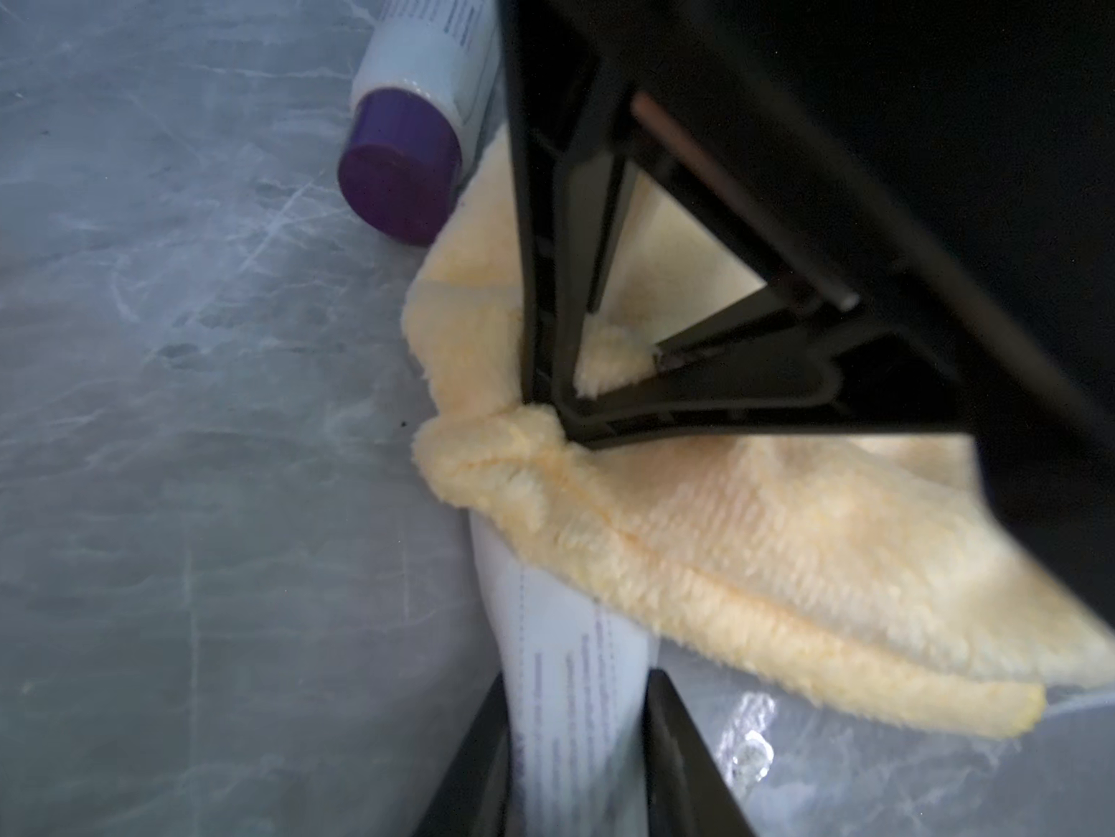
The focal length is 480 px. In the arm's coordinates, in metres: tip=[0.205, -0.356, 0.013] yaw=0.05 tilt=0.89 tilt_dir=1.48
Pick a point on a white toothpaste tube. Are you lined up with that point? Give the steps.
White toothpaste tube: at (566, 655)
Spot straight below the gripper: (589, 696)
Gap right in the image ≈ -0.007 m
Gap up in the image ≈ 0.007 m
Image right, in the arm's axes = (cos(yaw), sin(yaw)) = (cos(0.05), sin(0.05)) = (0.999, 0.050)
Image up, in the arm's axes = (-sin(yaw), cos(yaw)) = (-0.050, 0.999)
Move = gap right × image right + gap up × image up = -0.007 × (0.999, 0.050) + 0.007 × (-0.050, 0.999) = (-0.007, 0.007) m
New position = tip + move = (0.205, -0.356) + (-0.007, 0.007) = (0.198, -0.349) m
Distance to move = √((-0.007)² + 0.007²) = 0.010 m
Lined up (within 0.02 m)? 0.010 < 0.02, so yes
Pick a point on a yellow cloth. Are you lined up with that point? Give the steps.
Yellow cloth: at (766, 536)
Spot straight below the gripper: (589, 696)
Gap right in the image ≈ 0.027 m
Gap up in the image ≈ 0.025 m
Image right, in the arm's axes = (cos(yaw), sin(yaw)) = (cos(0.05), sin(0.05)) = (0.999, 0.050)
Image up, in the arm's axes = (-sin(yaw), cos(yaw)) = (-0.050, 0.999)
Move = gap right × image right + gap up × image up = 0.027 × (0.999, 0.050) + 0.025 × (-0.050, 0.999) = (0.026, 0.026) m
New position = tip + move = (0.205, -0.356) + (0.026, 0.026) = (0.231, -0.330) m
Distance to move = √(0.026² + 0.026²) = 0.037 m
Lined up (within 0.02 m)? 0.037 ≥ 0.02, so no
